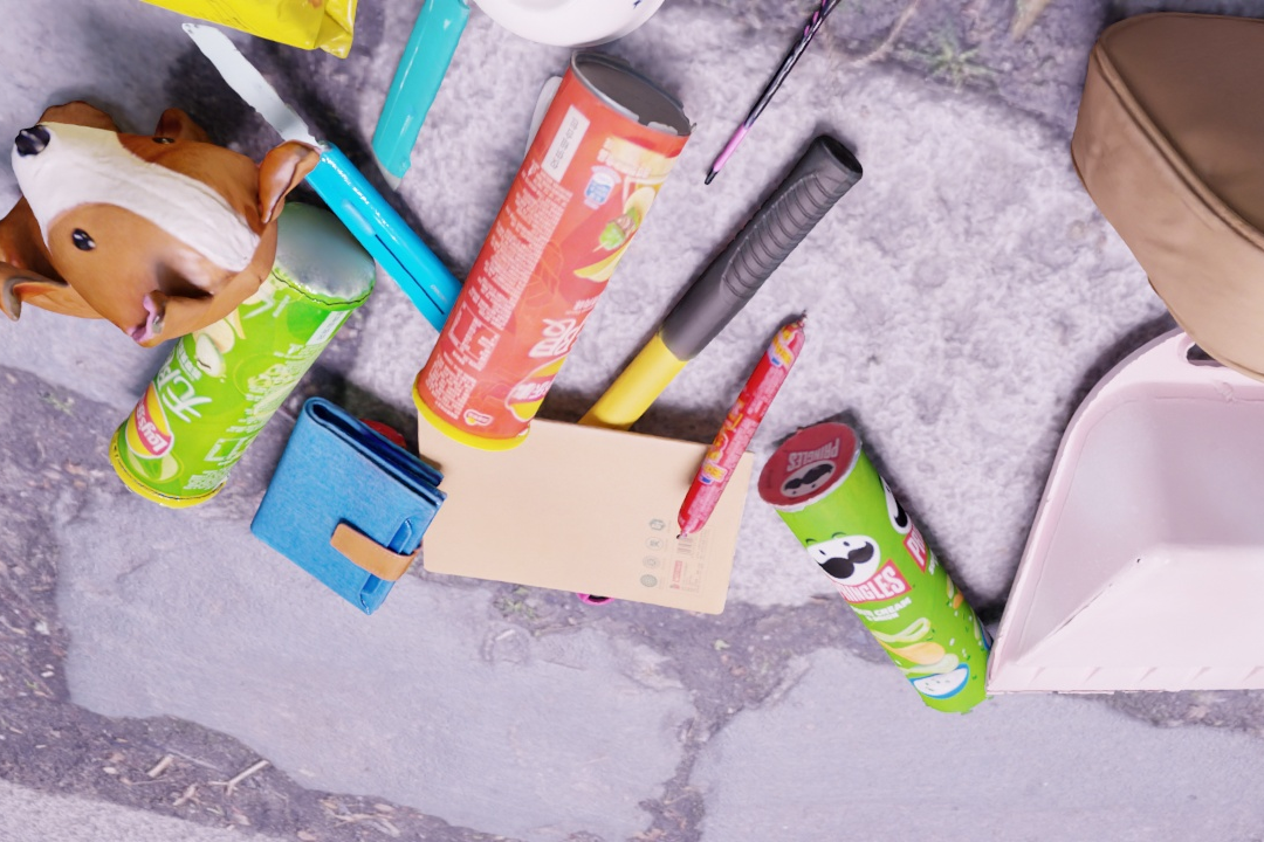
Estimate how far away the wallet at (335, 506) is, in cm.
69.0
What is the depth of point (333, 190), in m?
0.561
